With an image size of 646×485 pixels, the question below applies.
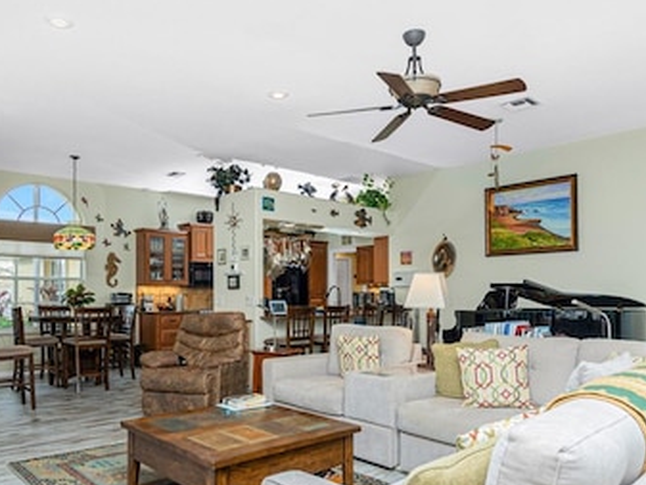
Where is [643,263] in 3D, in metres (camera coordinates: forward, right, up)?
(5.97, 3.21, -0.24)

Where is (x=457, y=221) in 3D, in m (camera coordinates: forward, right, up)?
(7.49, 1.69, 0.24)

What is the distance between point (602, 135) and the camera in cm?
631

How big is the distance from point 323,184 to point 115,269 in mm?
3439

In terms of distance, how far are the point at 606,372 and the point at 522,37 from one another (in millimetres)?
2462

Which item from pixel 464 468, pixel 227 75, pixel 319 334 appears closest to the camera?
pixel 464 468

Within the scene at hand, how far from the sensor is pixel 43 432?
434 cm

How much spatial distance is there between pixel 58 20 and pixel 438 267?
531 cm

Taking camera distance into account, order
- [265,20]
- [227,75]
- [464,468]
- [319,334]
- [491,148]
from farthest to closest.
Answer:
[319,334]
[491,148]
[227,75]
[265,20]
[464,468]

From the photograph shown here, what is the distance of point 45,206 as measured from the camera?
8090 mm

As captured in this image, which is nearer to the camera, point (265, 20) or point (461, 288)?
point (265, 20)

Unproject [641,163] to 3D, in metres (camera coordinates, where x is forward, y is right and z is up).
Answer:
(6.06, 3.18, 0.75)

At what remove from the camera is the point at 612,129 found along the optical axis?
20.1 ft

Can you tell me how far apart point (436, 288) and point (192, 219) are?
19.8 feet

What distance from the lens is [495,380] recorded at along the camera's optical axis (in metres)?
3.35

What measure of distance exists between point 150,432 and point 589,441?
218cm

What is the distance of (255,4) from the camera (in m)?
3.45

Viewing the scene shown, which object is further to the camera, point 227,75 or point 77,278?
point 77,278

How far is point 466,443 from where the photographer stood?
63.0 inches

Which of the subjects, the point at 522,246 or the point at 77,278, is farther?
the point at 77,278

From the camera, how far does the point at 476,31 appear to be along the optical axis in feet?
12.8

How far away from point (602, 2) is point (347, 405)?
2.85m

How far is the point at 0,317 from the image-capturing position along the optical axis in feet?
24.6
